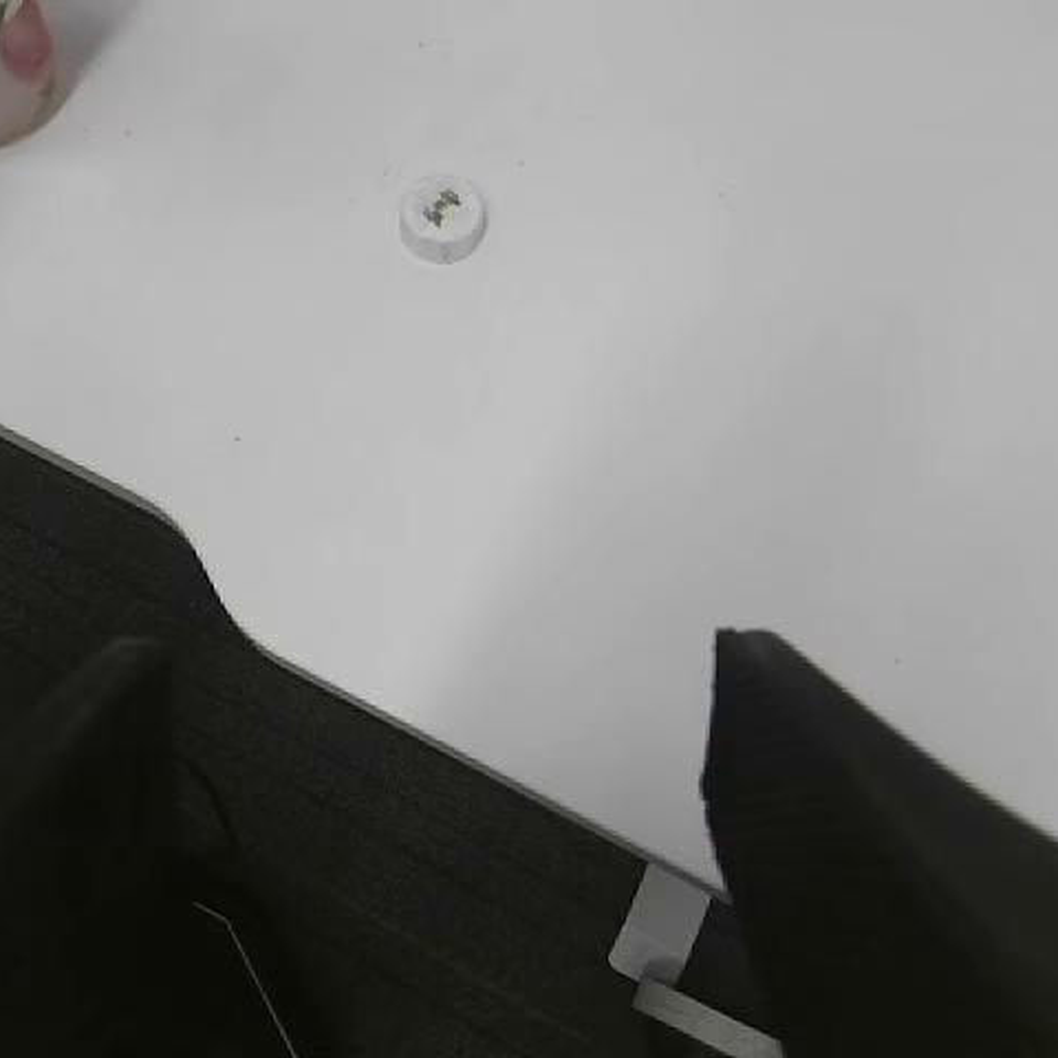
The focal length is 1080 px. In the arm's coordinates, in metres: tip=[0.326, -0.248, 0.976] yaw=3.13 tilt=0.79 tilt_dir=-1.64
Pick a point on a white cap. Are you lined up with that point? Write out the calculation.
White cap: at (441, 210)
Where the gripper would land if it went straight down: (368, 884)
Offset right in the picture ≈ 0.015 m
Offset up in the picture ≈ 0.209 m
Picture right, in the arm's axes = (cos(yaw), sin(yaw)) = (cos(3.13), sin(3.13)) = (-1.000, 0.012)
Picture up, in the arm's axes = (-sin(yaw), cos(yaw)) = (-0.012, -1.000)
Move = offset right × picture right + offset up × picture up = 0.015 × (-1.000, 0.012) + 0.209 × (-0.012, -1.000) = (-0.018, -0.209) m
Goal = tip + move = (0.326, -0.248) + (-0.018, -0.209) = (0.308, -0.457) m
Length of the move = √((-0.018)² + (-0.209)²) = 0.210 m
Lined up (within 0.02 m)? 0.210 ≥ 0.02, so no
